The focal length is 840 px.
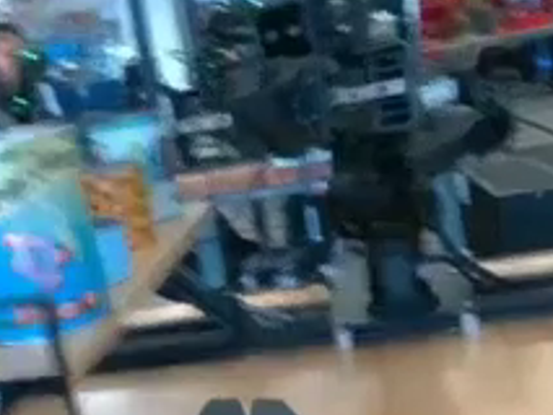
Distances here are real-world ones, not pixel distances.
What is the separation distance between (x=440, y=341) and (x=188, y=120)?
0.284 metres

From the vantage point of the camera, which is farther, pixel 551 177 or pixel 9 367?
pixel 551 177

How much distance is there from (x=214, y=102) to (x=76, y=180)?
0.244 metres

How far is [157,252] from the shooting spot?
567 mm

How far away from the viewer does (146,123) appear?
68.0 cm

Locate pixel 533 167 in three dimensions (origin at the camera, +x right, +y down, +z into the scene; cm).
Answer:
(85.9, -12.8, 301.2)

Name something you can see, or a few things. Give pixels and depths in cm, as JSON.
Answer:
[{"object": "cans", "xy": [29, 226], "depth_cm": 39.1}]

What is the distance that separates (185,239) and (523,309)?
31.4 centimetres

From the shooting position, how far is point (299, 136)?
0.595 m

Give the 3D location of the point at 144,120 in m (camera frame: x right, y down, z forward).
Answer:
(-0.108, -0.069, 0.680)

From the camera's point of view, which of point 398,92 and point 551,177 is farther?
point 551,177

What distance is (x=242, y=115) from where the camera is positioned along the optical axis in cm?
58.9

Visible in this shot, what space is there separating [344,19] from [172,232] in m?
0.197

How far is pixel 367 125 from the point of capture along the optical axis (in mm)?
617

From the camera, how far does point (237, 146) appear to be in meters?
0.617

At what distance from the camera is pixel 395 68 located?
0.613 metres

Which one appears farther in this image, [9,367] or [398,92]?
[398,92]

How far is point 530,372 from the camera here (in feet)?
2.080
